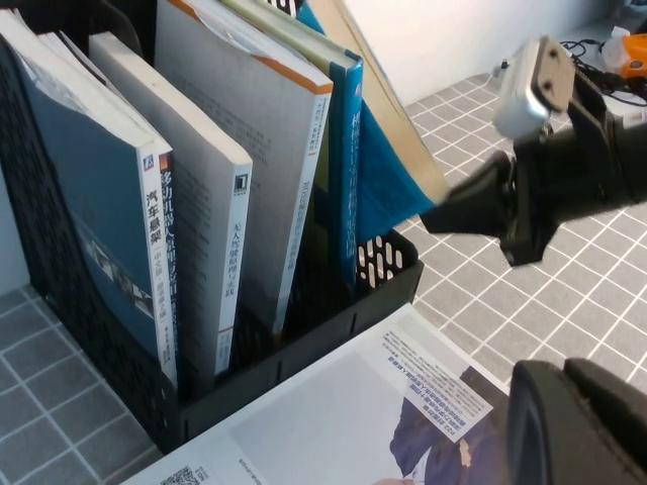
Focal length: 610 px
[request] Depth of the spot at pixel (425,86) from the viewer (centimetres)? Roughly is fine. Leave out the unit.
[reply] 101
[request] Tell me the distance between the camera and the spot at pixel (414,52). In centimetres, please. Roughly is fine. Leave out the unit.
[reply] 94
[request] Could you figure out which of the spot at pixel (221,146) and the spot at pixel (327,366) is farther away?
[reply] spot at pixel (327,366)
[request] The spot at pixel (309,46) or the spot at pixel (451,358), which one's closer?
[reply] spot at pixel (309,46)
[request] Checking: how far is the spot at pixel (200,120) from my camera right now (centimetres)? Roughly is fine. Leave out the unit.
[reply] 36
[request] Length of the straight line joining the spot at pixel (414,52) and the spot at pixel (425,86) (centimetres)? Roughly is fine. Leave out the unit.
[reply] 9
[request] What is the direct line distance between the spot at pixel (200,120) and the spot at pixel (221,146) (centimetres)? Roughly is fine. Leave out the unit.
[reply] 3
